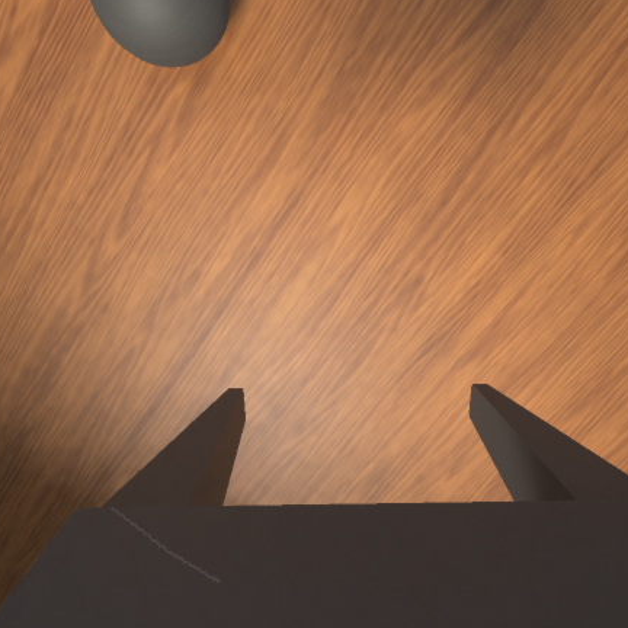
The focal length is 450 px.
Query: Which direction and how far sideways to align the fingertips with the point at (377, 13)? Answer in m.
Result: Right by 0.019 metres.
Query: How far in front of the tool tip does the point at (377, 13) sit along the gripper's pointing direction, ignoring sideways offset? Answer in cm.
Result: 15.7 centimetres.
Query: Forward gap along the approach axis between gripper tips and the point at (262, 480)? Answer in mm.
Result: 155 millimetres.
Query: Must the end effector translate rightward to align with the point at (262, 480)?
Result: No.
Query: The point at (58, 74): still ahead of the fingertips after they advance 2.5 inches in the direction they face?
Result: Yes.
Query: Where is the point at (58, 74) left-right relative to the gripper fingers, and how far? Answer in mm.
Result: Left by 163 millimetres.
